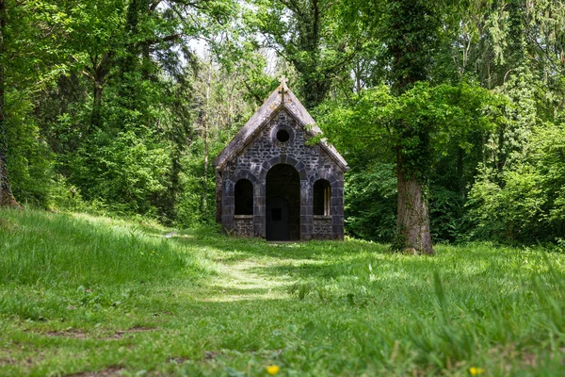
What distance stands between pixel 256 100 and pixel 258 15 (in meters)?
5.91

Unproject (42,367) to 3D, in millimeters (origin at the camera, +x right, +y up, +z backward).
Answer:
(-1468, -1093, -3012)

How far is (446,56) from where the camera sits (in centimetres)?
2597

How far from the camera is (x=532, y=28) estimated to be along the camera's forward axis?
80.4 feet

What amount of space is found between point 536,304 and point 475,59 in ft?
75.5

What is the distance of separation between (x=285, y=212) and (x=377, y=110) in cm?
1490

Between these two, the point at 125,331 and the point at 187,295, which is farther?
the point at 187,295

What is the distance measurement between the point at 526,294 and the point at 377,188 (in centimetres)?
2368

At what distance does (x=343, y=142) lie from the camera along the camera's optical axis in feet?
46.1

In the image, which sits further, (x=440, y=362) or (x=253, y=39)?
(x=253, y=39)

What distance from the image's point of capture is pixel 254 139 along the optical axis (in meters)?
22.2

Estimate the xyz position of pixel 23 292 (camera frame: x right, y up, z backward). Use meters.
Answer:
(-3.15, -1.26, -5.97)

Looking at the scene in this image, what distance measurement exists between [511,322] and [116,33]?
23.7 metres

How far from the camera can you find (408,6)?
13531 mm

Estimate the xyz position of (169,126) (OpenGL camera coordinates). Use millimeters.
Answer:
(-7783, 4266, -34000)

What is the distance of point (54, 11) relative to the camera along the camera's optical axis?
587 inches

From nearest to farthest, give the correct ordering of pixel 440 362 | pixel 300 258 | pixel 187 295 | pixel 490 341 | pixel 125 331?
pixel 440 362
pixel 490 341
pixel 125 331
pixel 187 295
pixel 300 258

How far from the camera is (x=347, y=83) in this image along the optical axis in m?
28.8

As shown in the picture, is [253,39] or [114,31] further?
[253,39]

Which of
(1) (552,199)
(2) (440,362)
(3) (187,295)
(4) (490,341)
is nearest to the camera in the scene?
(2) (440,362)

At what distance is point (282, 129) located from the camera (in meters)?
22.3

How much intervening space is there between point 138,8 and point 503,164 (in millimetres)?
19866

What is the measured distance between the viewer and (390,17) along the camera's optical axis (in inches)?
537
